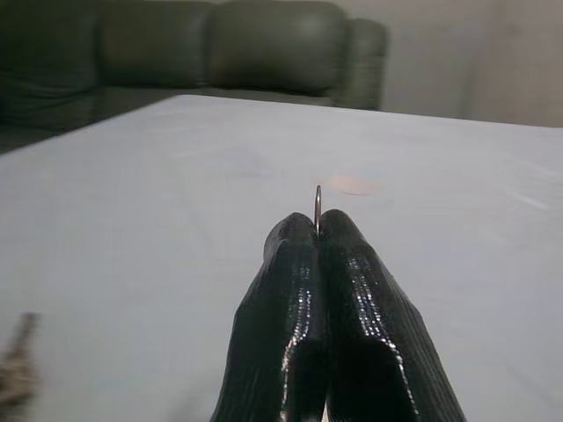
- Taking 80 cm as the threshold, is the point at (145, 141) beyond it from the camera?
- No
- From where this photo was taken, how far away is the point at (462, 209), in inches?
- Around 12.7 in
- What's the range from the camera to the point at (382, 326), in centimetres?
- Around 6.0 cm
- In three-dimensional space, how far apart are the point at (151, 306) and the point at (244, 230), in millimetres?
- Around 95 mm
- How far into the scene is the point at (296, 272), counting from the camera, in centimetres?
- Around 6.6 cm
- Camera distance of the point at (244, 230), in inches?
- Around 10.7 in
